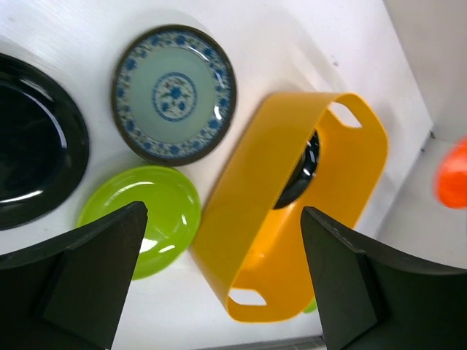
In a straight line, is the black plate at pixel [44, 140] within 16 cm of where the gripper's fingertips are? no
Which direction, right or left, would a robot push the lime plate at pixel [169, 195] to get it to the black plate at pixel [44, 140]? left
